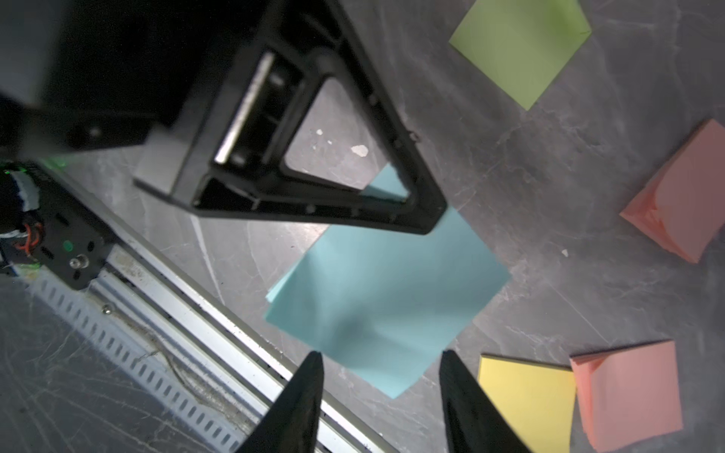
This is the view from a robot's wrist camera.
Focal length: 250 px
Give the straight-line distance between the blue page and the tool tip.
approx. 24 millimetres
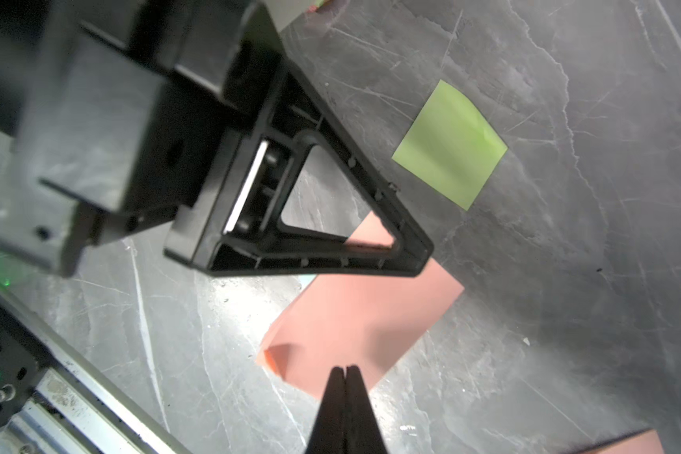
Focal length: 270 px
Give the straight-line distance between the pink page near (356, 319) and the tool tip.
approx. 24 millimetres
